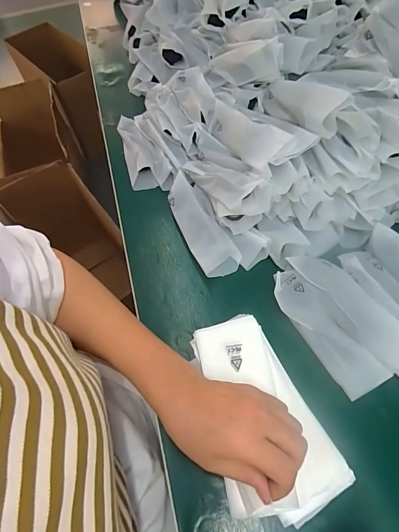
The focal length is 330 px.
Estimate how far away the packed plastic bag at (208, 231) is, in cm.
44.8
